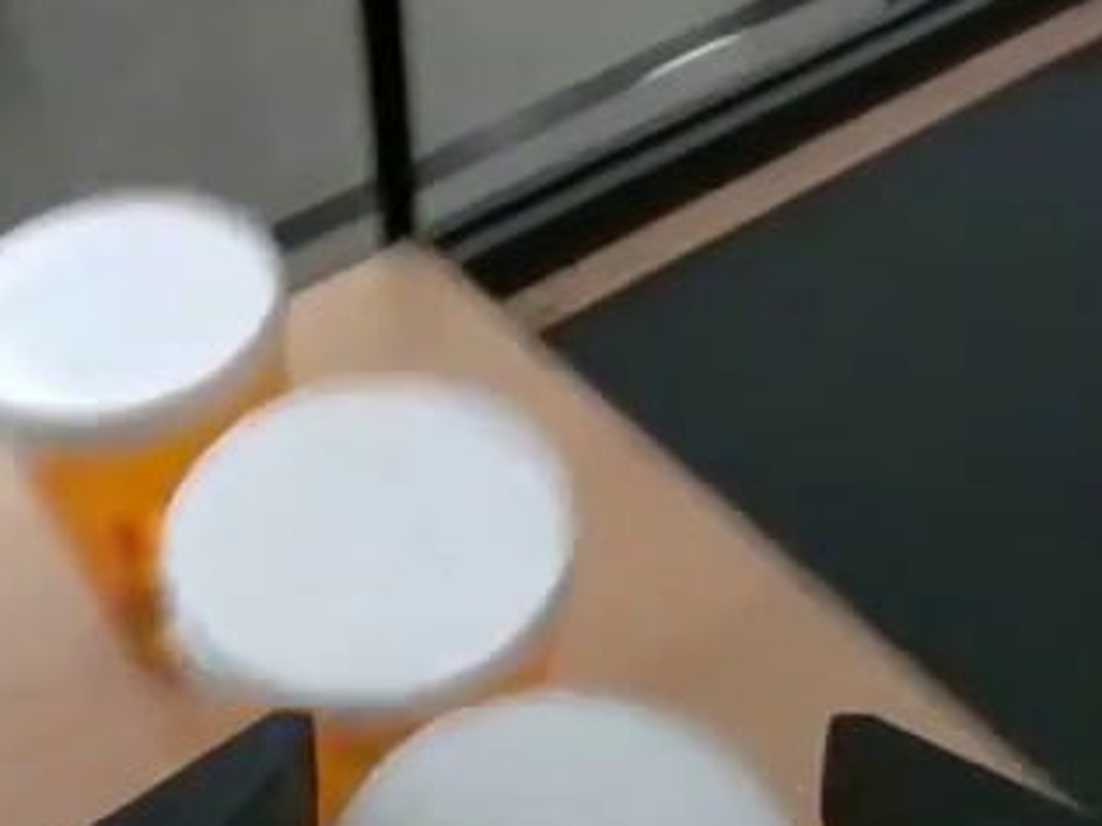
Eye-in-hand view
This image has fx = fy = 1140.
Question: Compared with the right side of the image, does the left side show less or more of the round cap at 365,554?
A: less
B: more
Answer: B

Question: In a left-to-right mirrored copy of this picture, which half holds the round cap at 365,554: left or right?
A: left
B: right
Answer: B

